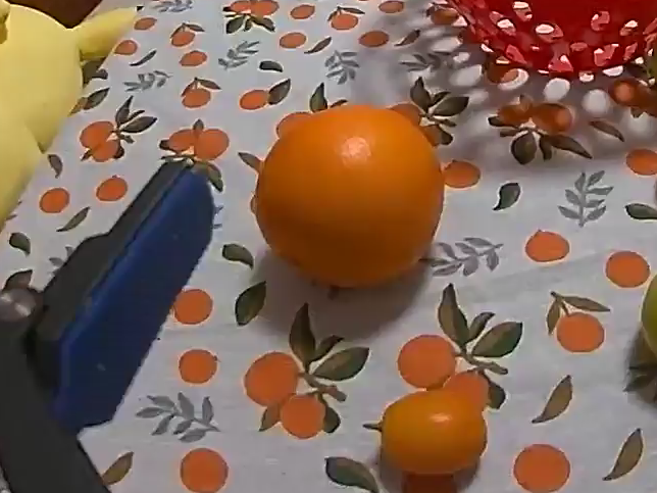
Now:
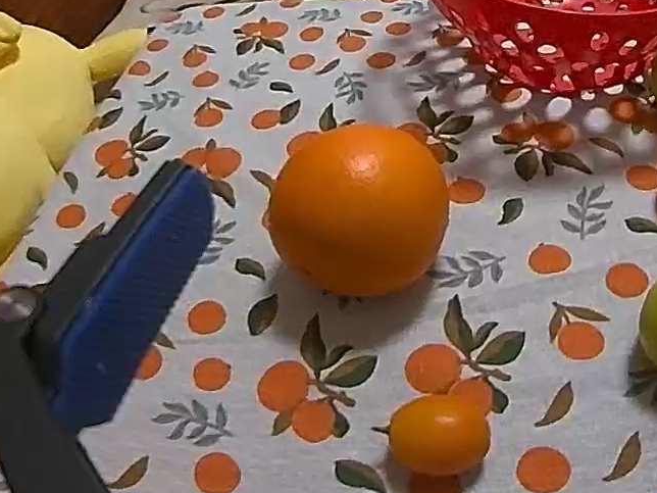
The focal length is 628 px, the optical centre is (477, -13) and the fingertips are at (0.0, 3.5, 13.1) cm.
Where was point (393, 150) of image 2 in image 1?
[385, 133]
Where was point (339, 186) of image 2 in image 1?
[329, 171]
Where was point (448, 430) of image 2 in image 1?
[442, 428]
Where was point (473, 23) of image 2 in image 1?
[469, 1]
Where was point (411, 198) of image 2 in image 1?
[404, 184]
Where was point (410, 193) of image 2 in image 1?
[402, 179]
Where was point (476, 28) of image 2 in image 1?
[472, 5]
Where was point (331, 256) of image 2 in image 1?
[321, 244]
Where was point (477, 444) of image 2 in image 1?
[473, 442]
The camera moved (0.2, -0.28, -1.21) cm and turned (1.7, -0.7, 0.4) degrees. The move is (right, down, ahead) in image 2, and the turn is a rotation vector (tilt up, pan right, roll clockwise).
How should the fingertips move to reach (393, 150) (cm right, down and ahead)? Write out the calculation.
Match in image 1: (385, 133)
Lens distortion: small
Without the rotation = (385, 133) rotated by (-1.7, 0.7, -0.4) degrees = (393, 153)
Shift in y = 153 − 150 = 3 px, too small to triangulate
Depth by eye ≈ 26.6 cm
Right of the camera ≈ -3.7 cm
Down from the camera ≈ 7.1 cm
From the fingertips = (right, down, depth) − fingertips = (-3.7, 7.1, 26.6) − (0.0, 3.5, 13.1) = (-3.7, 3.6, 13.5) cm
Is that point where the fingertips would close? no
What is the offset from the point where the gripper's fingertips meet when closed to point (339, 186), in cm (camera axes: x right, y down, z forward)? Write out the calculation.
Match in image 1: (329, 171)
Lens distortion: small
Without the rotation = (329, 171) rotated by (-1.7, 0.7, -0.4) degrees = (337, 192)
Shift in y = 192 − 186 = 6 px, too small to triangulate
Depth by eye ≈ 24.6 cm
Right of the camera ≈ -5.7 cm
Down from the camera ≈ 8.2 cm
From the fingertips = (right, down, depth) − fingertips = (-5.7, 8.2, 24.6) − (0.0, 3.5, 13.1) = (-5.7, 4.7, 11.5) cm
Is that point where the fingertips would close? no
